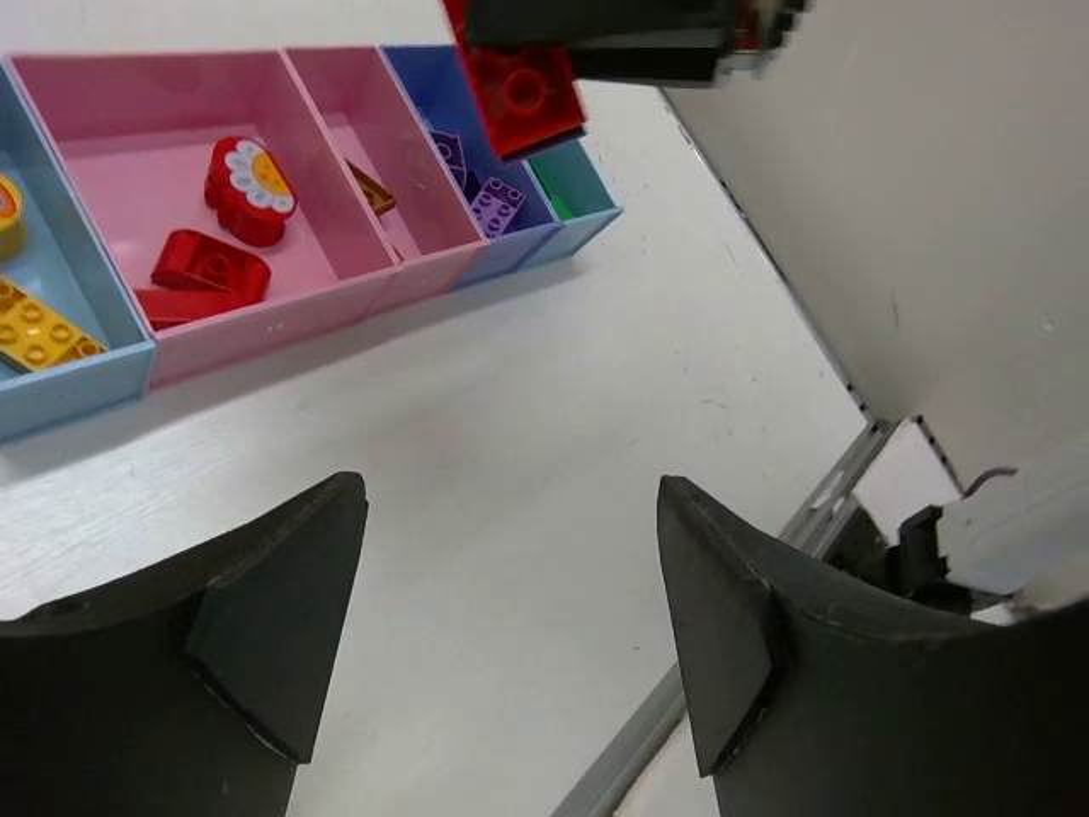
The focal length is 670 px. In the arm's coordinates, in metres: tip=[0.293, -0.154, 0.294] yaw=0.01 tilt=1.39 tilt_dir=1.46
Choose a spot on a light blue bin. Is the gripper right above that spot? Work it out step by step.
Light blue bin: pixel (62, 268)
Where the gripper would land: (251, 641)
Offset right in the picture ~ -0.141 m
Offset up in the picture ~ 0.188 m
Picture right, in the arm's axes = (cos(yaw), sin(yaw)) = (cos(0.01), sin(0.01)) = (1.000, 0.010)
Picture up, in the arm's axes = (-sin(yaw), cos(yaw)) = (-0.010, 1.000)
Move = offset right * picture right + offset up * picture up = -0.141 * (1.000, 0.010) + 0.188 * (-0.010, 1.000) = (-0.143, 0.187) m
Target = tip + move = (0.293, -0.154) + (-0.143, 0.187) = (0.150, 0.033) m
Distance to move = sqrt((-0.143)**2 + 0.187**2) = 0.235 m
Lined up (within 0.02 m)? 0.235 >= 0.02, so no
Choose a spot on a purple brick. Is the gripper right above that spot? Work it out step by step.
Purple brick: pixel (497, 203)
Where the gripper would land: (251, 641)
Offset right in the picture ~ 0.107 m
Offset up in the picture ~ 0.323 m
Picture right, in the arm's axes = (cos(yaw), sin(yaw)) = (cos(0.01), sin(0.01)) = (1.000, 0.010)
Picture up, in the arm's axes = (-sin(yaw), cos(yaw)) = (-0.010, 1.000)
Move = offset right * picture right + offset up * picture up = 0.107 * (1.000, 0.010) + 0.323 * (-0.010, 1.000) = (0.104, 0.324) m
Target = tip + move = (0.293, -0.154) + (0.104, 0.324) = (0.397, 0.170) m
Distance to move = sqrt(0.104**2 + 0.324**2) = 0.340 m
Lined up (within 0.02 m)? 0.340 >= 0.02, so no
